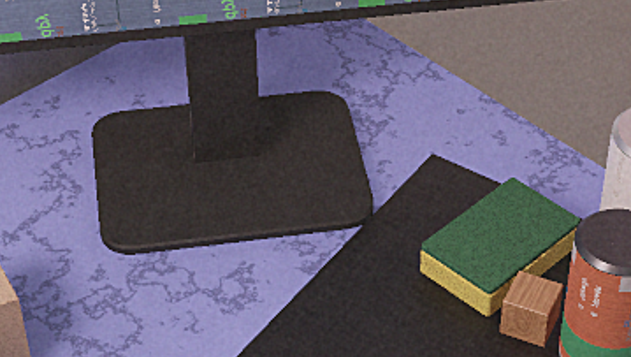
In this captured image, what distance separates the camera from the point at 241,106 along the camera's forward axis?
1266mm

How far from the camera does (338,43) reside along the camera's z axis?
143.5 centimetres

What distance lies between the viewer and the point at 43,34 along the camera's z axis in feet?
3.865

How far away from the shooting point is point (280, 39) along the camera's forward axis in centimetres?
144.0

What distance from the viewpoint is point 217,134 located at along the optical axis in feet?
4.206

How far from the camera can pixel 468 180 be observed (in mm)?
1294

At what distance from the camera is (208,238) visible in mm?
1234

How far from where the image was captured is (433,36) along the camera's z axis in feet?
9.623
